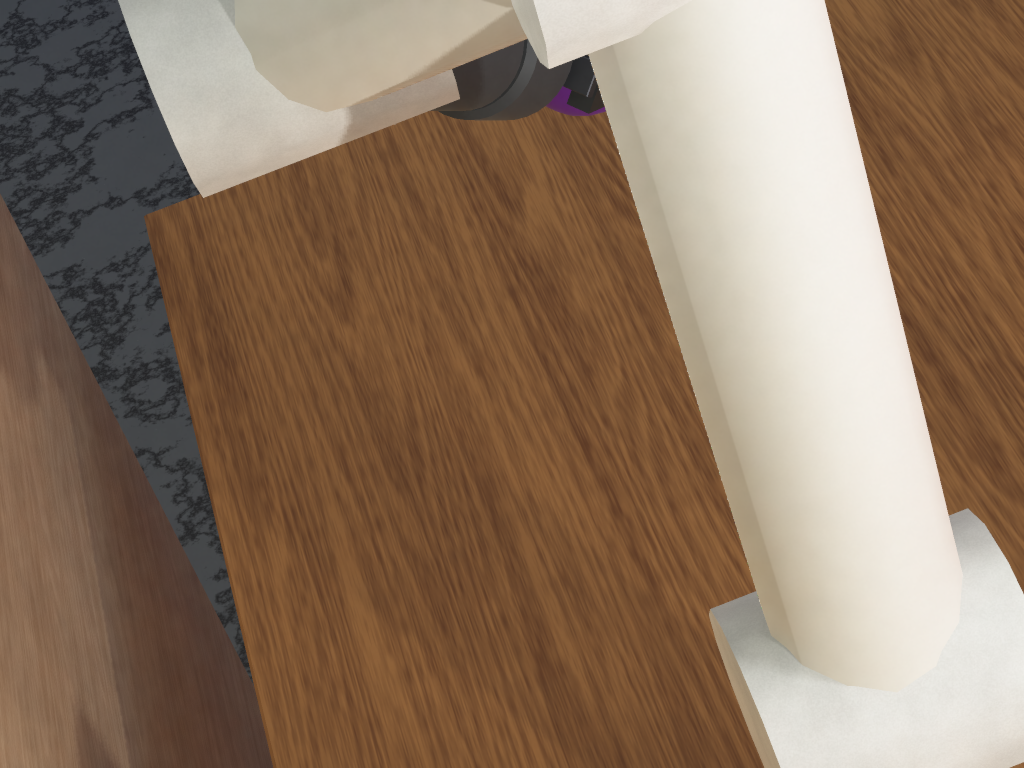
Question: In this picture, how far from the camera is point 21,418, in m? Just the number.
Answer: 1.42

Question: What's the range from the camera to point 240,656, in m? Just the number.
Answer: 2.29

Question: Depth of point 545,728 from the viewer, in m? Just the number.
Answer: 1.24

